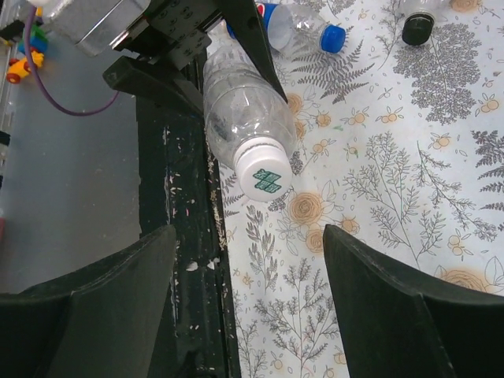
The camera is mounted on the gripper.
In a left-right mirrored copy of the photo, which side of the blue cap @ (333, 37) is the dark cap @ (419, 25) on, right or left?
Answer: left
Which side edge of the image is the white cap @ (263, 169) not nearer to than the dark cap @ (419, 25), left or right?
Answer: right
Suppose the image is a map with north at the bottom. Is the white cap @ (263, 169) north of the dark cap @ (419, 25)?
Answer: yes
